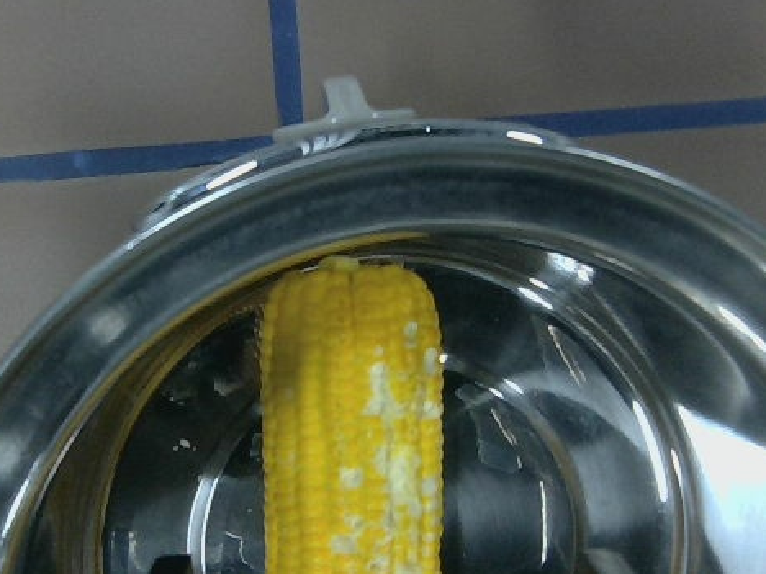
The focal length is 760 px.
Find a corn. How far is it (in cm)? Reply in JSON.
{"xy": [347, 336], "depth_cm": 19.8}
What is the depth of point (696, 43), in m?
0.295
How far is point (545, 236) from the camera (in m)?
0.172
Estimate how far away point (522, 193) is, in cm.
16.8
